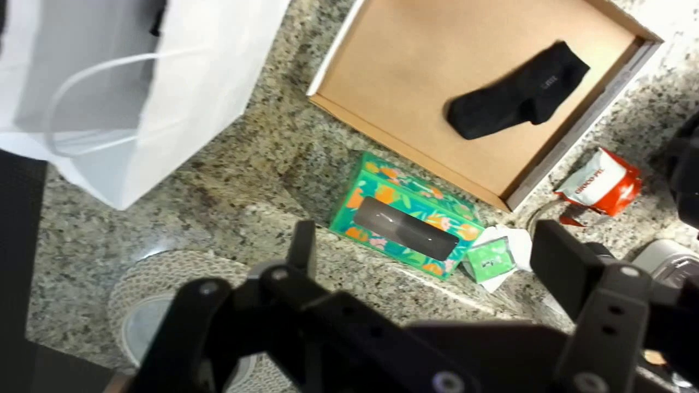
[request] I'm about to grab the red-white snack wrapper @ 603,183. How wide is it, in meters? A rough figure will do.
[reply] The red-white snack wrapper @ 603,183 is roughly 0.09 m across.
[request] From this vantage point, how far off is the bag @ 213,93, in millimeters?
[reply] Along the camera's viewing axis, the bag @ 213,93 is 474 mm out.
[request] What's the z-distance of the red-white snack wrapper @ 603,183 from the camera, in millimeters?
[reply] The distance between the lens and the red-white snack wrapper @ 603,183 is 650 mm.
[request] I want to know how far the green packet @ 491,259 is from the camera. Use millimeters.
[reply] Measured from the camera, the green packet @ 491,259 is 728 mm away.
